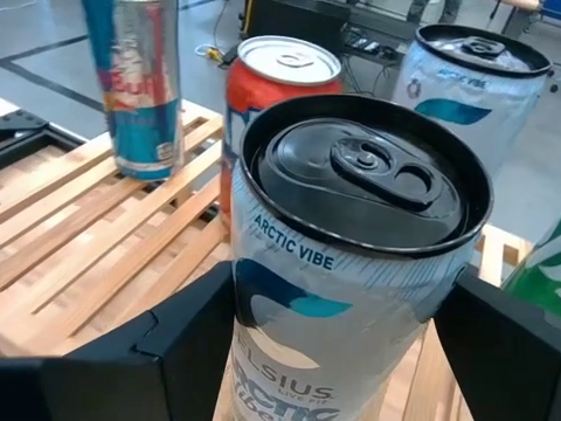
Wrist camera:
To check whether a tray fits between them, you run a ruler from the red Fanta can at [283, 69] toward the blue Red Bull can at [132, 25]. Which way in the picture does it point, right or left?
Left

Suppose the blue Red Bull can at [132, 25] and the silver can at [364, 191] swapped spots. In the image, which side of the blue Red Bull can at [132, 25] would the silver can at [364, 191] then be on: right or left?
Left

